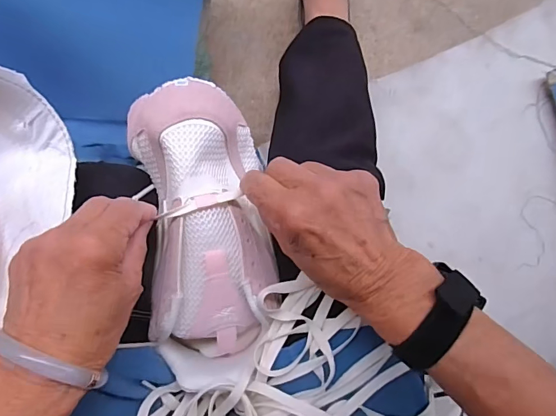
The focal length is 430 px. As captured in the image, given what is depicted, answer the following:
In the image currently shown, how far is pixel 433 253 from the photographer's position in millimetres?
709

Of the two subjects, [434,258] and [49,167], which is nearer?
[49,167]

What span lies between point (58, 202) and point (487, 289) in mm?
675

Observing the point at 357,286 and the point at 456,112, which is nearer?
the point at 357,286

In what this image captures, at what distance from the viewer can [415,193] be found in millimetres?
697

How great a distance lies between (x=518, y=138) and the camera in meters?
0.729

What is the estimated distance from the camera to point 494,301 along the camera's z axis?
72.3 centimetres

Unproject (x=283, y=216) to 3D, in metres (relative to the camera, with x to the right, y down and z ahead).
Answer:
(0.003, 0.005, 0.255)

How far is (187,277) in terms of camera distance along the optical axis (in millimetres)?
312

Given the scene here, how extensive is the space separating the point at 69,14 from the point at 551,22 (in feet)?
2.567

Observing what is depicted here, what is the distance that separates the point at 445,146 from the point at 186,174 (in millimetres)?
530

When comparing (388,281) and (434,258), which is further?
(434,258)

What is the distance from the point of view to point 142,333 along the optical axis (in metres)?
0.327

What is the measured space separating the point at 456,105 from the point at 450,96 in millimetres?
18

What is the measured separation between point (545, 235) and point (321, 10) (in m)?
0.526

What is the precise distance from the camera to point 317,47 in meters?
0.597

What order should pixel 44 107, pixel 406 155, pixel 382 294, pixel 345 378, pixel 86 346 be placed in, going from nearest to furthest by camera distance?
pixel 86 346 → pixel 382 294 → pixel 44 107 → pixel 345 378 → pixel 406 155

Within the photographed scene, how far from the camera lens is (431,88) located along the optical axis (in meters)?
0.713

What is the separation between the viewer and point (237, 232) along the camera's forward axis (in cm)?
31.7

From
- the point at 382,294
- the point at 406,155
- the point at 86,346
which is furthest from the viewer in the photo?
the point at 406,155

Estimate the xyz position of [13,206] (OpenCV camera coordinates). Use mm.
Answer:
(-180, -1, 291)

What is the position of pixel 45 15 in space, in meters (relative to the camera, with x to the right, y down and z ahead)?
(-0.283, -0.234, 0.520)

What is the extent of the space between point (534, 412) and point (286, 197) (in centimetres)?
18.1
